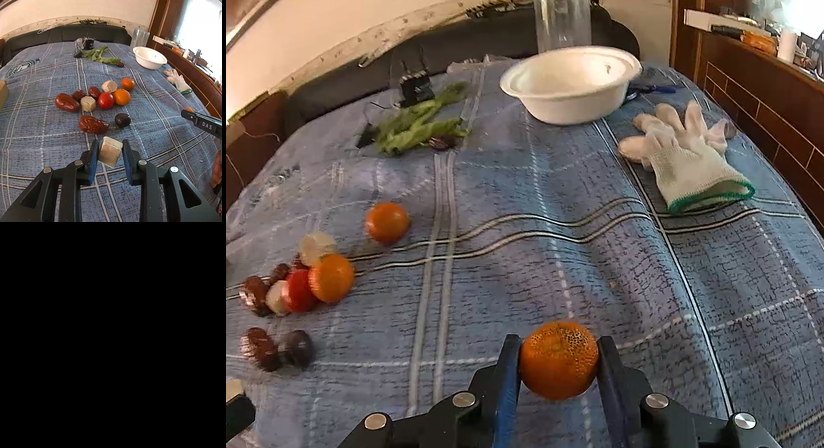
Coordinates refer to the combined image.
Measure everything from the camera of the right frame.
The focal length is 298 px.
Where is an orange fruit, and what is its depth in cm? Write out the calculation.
Location: (560, 361)
Endpoints: (519, 359), (598, 363)
Span in pixels = sqrt((598 - 519)**2 + (363 - 359)**2) = 79 px
True span ~ 2.9 cm
Distance from the camera = focal length * true span / span in pixels = 298 * 2.9 / 79 = 10.9 cm
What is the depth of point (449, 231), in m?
0.198
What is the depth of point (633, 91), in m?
0.324
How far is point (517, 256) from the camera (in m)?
0.172
